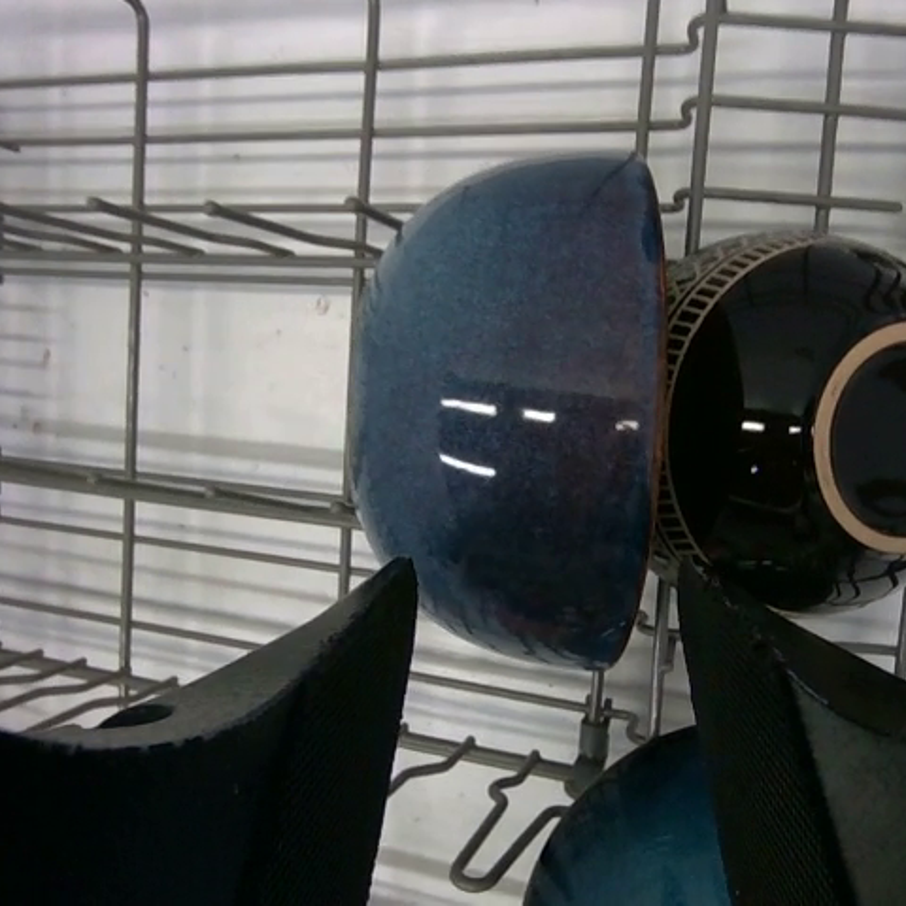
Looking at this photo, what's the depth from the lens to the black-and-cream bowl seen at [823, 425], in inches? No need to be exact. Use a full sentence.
The black-and-cream bowl seen at [823, 425] appears at a camera distance of 7 in.
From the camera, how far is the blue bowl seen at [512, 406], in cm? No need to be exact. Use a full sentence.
Looking through the camera, the blue bowl seen at [512, 406] is about 14 cm away.
